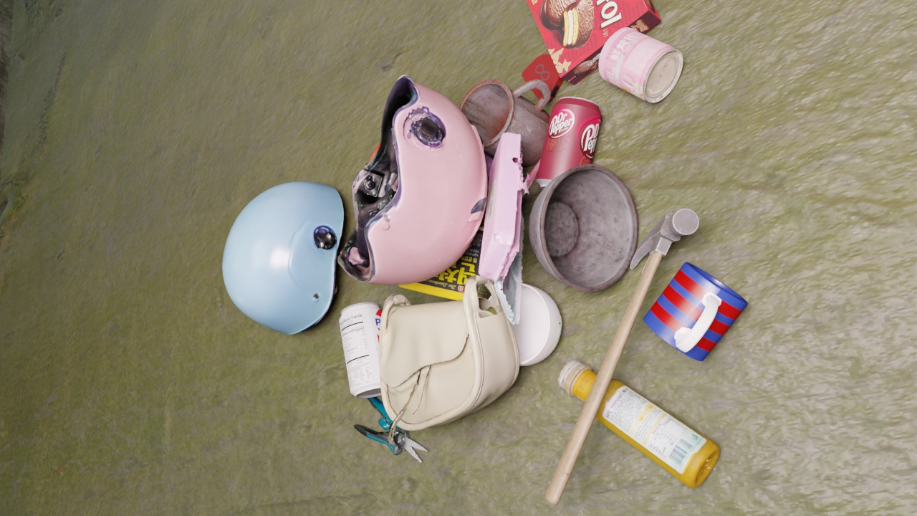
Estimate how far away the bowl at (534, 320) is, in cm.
83.6
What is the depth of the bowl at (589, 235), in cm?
77.5
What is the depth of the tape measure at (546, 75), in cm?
89.6
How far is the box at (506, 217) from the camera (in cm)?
78.4
